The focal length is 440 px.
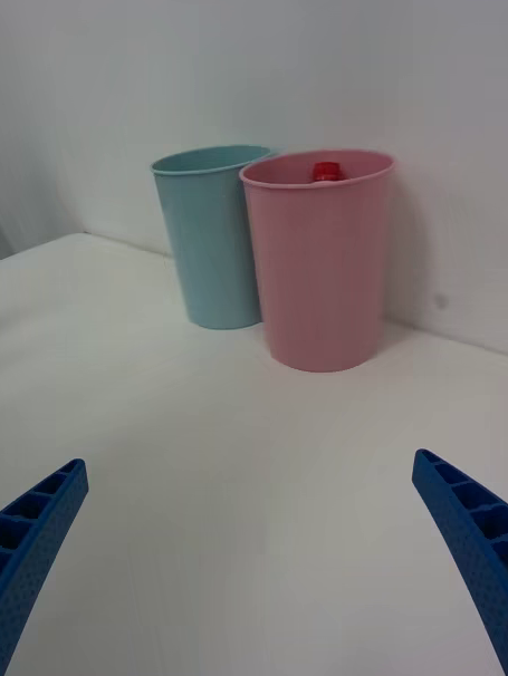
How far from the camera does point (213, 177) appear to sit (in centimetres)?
51.1

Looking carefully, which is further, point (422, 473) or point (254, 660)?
point (254, 660)

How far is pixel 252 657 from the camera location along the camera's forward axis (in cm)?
27.9

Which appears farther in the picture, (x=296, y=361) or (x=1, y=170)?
(x=1, y=170)

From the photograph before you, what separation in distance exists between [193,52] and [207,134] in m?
0.11

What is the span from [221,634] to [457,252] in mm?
444

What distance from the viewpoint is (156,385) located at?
21.11 inches

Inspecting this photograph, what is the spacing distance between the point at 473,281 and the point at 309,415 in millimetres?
245

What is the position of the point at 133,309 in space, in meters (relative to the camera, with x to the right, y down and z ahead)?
(-0.197, -0.046, 0.715)

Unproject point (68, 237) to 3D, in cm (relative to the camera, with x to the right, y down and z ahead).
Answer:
(-46.1, -25.1, 108.5)

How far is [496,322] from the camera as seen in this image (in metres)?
0.51

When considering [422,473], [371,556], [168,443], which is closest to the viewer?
[422,473]

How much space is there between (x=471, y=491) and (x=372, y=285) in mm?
375

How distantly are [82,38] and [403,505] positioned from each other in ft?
2.87

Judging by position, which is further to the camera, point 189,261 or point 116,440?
point 189,261

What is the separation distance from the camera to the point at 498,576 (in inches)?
3.56

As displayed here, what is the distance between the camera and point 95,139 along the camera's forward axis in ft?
2.86

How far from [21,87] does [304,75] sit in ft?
2.50

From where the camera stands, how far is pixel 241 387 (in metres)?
0.52

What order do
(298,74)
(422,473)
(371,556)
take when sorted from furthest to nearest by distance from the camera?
1. (298,74)
2. (371,556)
3. (422,473)

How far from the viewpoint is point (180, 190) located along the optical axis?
525 millimetres

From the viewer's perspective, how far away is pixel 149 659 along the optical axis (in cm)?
28.5

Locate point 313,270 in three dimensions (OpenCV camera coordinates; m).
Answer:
(0.061, -0.069, 0.455)
